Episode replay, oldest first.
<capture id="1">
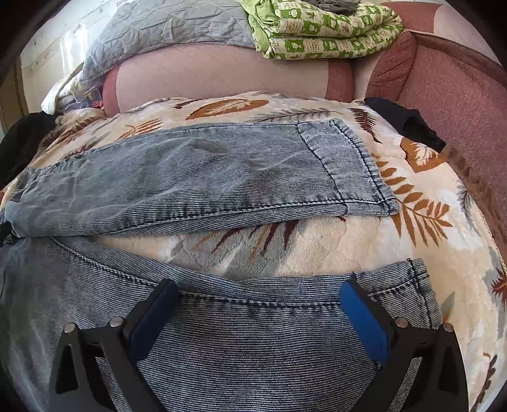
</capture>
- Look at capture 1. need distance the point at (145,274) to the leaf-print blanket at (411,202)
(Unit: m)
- 0.260 metres
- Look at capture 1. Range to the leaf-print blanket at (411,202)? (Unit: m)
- 0.167 metres
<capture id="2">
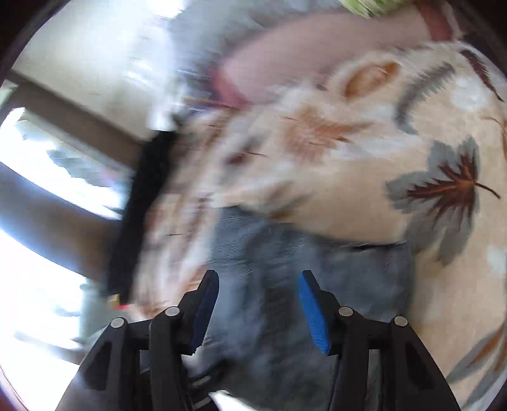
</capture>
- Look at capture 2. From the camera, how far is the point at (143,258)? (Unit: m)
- 0.525 metres
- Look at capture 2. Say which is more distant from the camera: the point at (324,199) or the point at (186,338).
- the point at (324,199)
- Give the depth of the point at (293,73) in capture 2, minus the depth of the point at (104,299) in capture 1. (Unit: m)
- 0.311 metres
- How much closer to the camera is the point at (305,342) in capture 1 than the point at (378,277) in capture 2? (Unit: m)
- 0.058 metres
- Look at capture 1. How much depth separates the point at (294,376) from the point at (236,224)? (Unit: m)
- 0.066 metres
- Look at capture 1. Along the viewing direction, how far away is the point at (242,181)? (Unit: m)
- 0.150 metres
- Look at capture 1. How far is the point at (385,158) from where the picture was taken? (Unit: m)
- 0.223 metres
